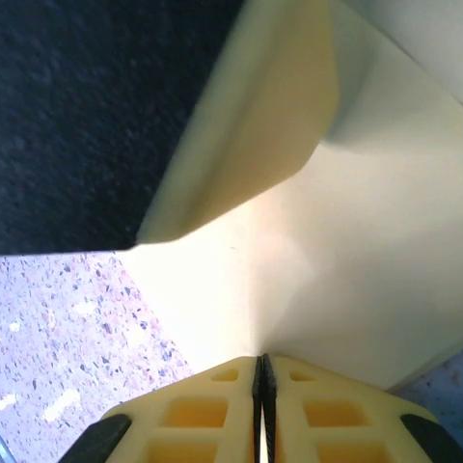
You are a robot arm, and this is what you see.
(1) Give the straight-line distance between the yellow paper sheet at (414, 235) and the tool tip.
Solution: About 5.0 centimeters.
